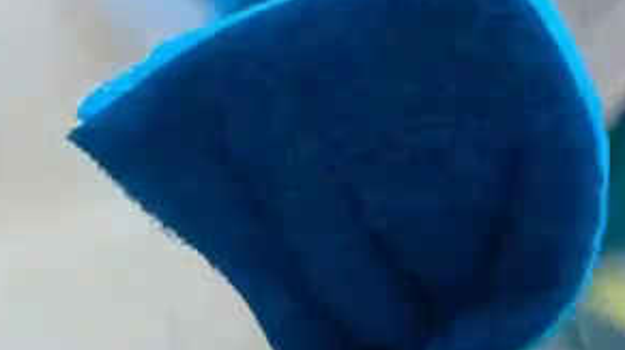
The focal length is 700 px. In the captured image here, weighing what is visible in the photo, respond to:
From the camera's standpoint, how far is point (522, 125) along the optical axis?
8.5 cm

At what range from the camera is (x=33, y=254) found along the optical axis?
0.872 ft

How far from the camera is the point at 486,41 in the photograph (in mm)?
82

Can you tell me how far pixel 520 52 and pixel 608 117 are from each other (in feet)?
0.92

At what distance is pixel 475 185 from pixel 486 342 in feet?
0.07

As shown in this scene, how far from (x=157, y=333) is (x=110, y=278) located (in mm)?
29

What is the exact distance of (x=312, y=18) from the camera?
3.32 inches

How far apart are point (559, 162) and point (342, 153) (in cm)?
2.7

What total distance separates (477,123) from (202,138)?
0.04 metres

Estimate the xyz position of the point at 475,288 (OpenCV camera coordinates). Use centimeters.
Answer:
(2.3, 1.6, 9.6)

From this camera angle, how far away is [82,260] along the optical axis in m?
0.27

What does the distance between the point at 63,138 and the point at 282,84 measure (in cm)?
22.7

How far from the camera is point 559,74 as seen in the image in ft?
0.27

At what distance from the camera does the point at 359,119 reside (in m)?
0.09

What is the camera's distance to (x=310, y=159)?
9.1 centimetres

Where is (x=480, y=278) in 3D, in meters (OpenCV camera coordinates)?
(0.024, 0.014, 0.095)

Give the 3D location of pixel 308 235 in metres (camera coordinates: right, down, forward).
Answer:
(0.000, 0.008, 0.095)

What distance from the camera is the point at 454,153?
0.291 feet
